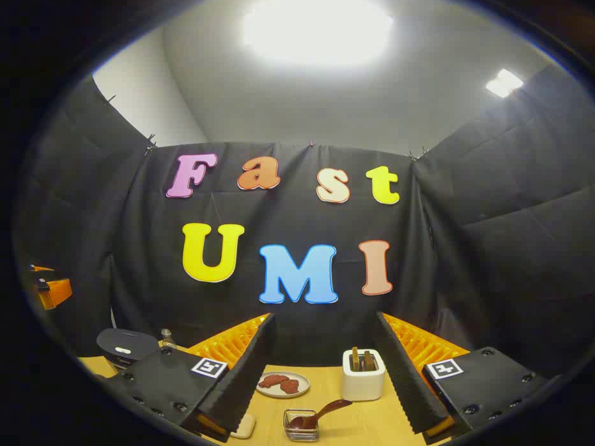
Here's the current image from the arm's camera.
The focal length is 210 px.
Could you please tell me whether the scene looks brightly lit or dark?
Brightly lit from above
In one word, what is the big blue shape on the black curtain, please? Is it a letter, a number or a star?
Letter
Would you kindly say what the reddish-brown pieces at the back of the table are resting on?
A white plate
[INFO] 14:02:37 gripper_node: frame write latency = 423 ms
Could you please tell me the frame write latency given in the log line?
423 ms
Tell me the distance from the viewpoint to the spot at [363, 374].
~37.3 cm
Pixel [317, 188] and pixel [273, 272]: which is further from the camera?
pixel [317, 188]
